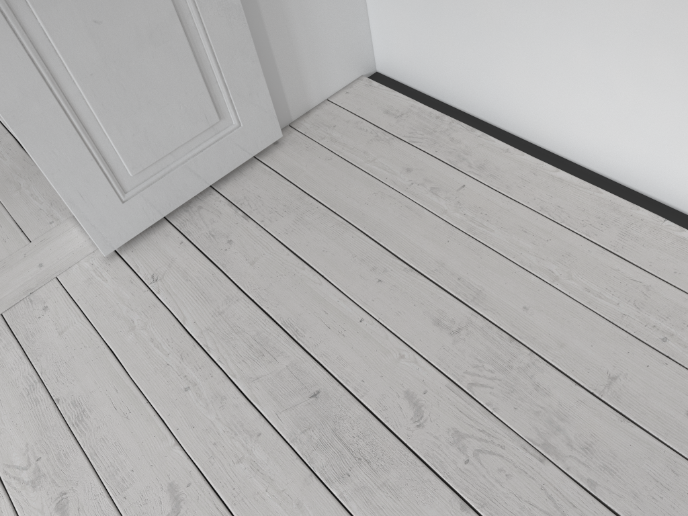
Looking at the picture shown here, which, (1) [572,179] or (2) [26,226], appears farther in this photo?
(2) [26,226]

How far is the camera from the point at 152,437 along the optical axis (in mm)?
1343

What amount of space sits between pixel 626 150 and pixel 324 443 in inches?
41.6

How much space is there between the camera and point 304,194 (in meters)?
1.78

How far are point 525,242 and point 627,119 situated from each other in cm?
39

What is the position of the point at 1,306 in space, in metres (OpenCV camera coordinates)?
(-0.97, 0.14, 1.69)

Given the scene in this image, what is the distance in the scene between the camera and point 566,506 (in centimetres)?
110

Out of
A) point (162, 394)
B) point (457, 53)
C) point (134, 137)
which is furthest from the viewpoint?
point (457, 53)

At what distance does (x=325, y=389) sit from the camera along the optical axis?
1345mm

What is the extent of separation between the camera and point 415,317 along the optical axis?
143 cm

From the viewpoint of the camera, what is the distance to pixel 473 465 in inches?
46.4

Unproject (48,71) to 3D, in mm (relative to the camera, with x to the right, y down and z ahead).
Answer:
(-677, -423, 1367)

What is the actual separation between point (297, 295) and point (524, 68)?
0.87m

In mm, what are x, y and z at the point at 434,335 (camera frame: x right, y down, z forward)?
(210, 185, 1385)

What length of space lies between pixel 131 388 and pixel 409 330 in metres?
0.68

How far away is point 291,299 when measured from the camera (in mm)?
1528

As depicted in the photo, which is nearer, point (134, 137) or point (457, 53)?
point (134, 137)

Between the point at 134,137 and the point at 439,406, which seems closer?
the point at 439,406

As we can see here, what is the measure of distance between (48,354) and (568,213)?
1403 mm

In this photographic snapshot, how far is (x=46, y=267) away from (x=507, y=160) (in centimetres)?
139

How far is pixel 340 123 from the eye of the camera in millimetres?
1970

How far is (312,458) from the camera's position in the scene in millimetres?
1245

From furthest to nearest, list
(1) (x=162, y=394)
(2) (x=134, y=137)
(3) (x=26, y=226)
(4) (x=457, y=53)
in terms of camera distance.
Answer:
(3) (x=26, y=226), (4) (x=457, y=53), (2) (x=134, y=137), (1) (x=162, y=394)
